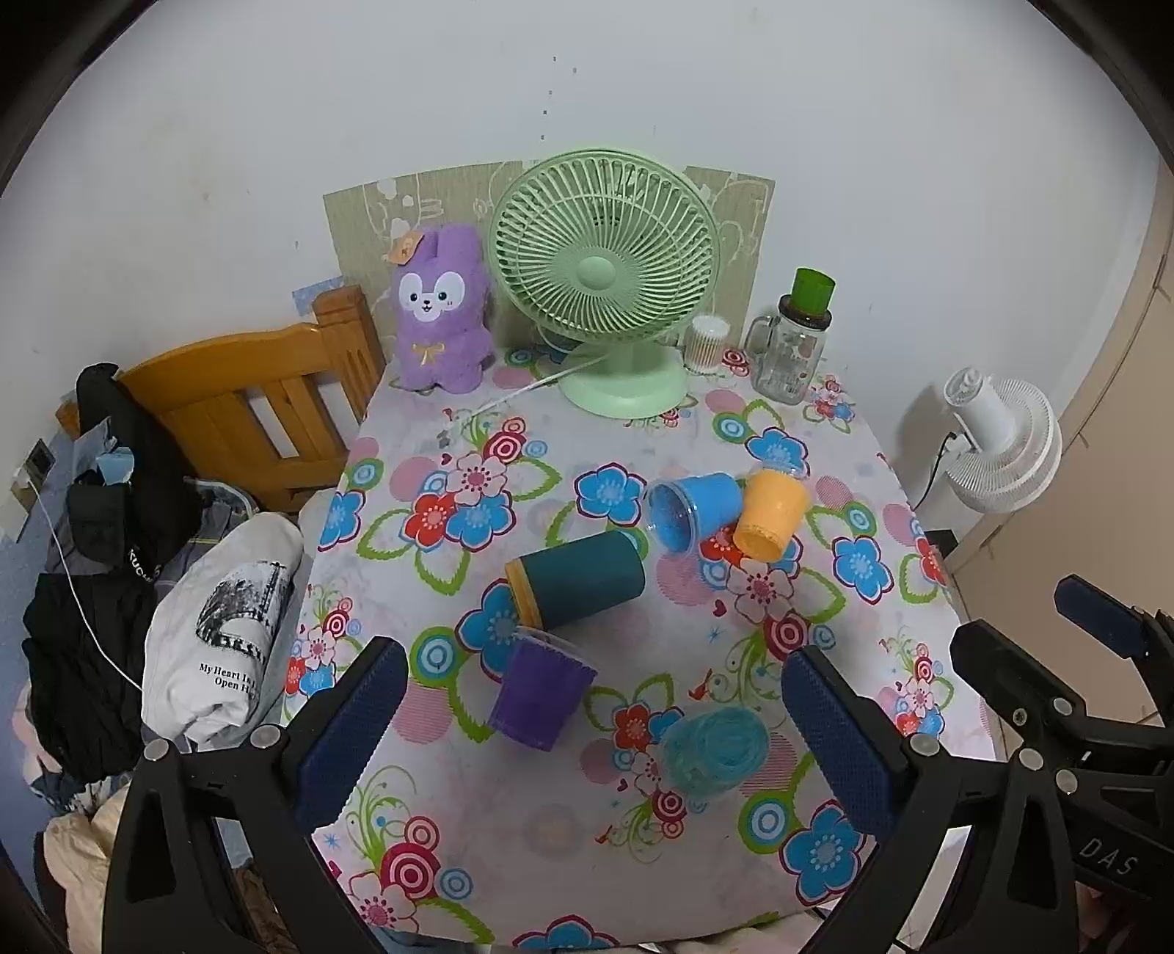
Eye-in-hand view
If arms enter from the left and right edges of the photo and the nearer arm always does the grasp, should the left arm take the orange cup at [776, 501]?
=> no
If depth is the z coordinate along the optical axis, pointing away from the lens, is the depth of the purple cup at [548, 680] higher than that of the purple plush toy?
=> no
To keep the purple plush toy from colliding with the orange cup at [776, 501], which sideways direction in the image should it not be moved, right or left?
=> right
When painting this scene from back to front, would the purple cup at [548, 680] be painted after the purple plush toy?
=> yes
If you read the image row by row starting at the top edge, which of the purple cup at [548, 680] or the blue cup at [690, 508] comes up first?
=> the blue cup
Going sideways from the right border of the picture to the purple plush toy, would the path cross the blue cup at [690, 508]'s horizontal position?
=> yes
